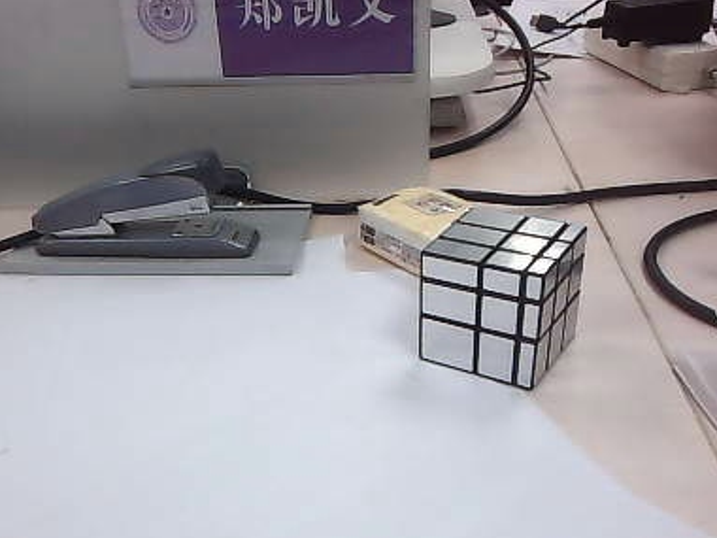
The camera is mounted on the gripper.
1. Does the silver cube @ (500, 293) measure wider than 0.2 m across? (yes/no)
no
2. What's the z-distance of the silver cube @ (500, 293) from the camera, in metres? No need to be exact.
The depth is 0.37 m.
